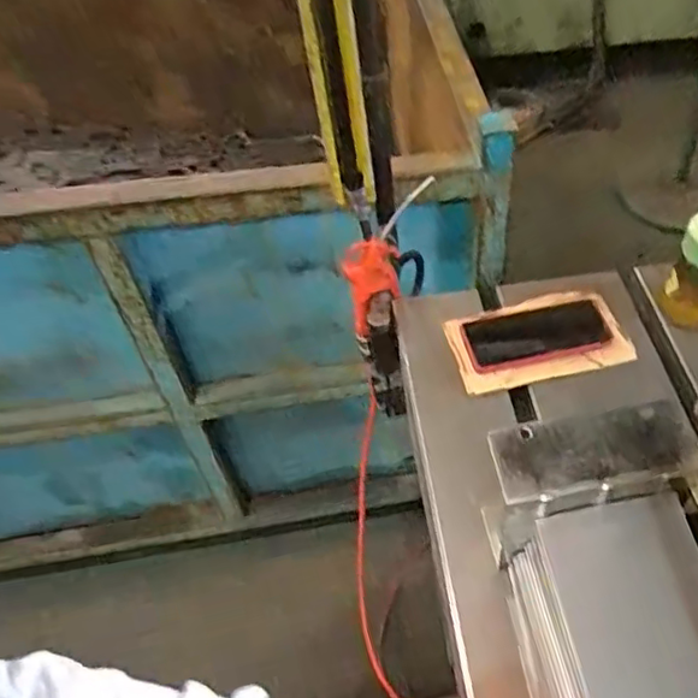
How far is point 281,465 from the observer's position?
5.378ft

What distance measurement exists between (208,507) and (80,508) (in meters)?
0.269

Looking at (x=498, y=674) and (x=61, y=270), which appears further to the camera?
(x=61, y=270)

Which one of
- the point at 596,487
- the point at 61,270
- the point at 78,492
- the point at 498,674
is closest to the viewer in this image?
the point at 596,487

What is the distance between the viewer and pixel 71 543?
5.589 ft

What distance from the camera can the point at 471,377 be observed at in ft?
2.524

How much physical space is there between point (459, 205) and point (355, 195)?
246 millimetres

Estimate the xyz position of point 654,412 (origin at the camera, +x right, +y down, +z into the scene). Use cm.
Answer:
(25.7, 5.4, 55.7)

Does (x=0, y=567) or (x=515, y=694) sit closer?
(x=515, y=694)

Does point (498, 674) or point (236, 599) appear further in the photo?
point (236, 599)

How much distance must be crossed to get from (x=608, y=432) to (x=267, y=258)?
0.743 meters

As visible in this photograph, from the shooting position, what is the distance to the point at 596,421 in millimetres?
557

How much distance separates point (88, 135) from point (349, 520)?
1298mm

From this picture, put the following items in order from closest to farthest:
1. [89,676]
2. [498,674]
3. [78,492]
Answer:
[89,676], [498,674], [78,492]

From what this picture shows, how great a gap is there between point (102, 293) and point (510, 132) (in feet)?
2.234

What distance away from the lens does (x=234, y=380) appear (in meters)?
1.371

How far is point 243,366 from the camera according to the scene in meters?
1.356

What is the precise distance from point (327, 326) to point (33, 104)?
4.202ft

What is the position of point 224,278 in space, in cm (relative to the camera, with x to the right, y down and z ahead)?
(-19.1, -10.4, 120.3)

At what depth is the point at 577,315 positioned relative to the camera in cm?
81.1

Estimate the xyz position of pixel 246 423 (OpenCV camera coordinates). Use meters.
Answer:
(-0.209, 0.167, 1.539)

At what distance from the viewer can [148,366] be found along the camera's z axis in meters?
1.309

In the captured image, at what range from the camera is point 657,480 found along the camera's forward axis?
0.524m
